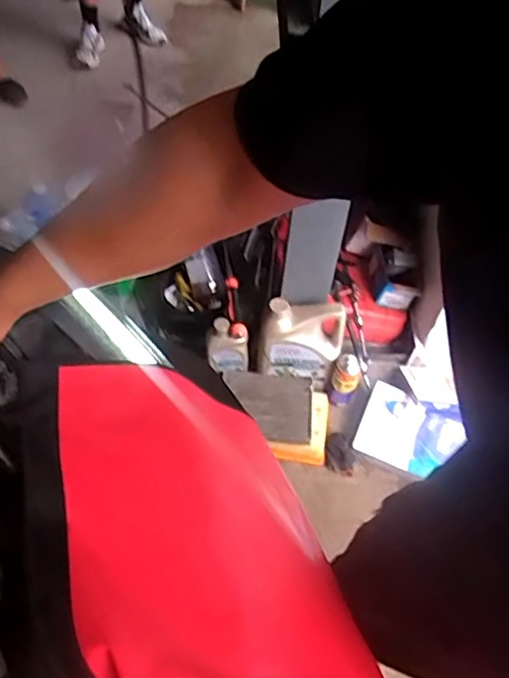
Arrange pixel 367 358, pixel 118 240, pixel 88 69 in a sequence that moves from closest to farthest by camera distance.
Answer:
pixel 118 240 < pixel 367 358 < pixel 88 69

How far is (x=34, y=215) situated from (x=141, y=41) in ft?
4.600

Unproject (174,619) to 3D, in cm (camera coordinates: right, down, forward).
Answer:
(-6.8, 23.7, 49.6)

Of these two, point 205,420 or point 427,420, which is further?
point 427,420

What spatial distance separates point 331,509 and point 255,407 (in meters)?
0.300

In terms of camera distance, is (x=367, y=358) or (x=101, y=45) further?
(x=101, y=45)

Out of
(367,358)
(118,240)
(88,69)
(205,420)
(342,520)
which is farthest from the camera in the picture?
(88,69)

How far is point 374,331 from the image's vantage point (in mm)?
1613

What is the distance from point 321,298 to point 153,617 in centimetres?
103.5

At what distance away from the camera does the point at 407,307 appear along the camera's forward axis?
1.606 m

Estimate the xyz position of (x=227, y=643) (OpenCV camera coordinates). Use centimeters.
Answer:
(-2.3, 26.1, 50.5)

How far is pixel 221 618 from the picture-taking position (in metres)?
0.519

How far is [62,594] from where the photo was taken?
0.508m

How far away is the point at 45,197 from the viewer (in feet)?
5.263

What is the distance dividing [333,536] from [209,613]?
877mm

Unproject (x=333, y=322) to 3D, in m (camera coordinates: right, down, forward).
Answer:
(0.194, -0.041, 1.442)

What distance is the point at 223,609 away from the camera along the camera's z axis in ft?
1.724

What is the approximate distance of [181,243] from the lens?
1.417 ft

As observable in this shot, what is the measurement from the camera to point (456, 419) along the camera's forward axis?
148.2 centimetres

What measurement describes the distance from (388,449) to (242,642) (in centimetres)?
100.9

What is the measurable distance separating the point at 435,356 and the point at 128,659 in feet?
3.948

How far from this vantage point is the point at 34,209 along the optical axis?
159.4 cm

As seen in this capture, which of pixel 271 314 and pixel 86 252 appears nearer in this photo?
pixel 86 252
